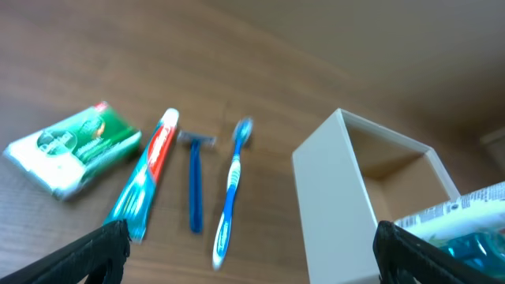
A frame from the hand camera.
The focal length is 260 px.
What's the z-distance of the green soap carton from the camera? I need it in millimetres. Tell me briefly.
The camera is 215 mm from the green soap carton.
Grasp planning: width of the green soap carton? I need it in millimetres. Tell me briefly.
Around 55 mm, I'd say.
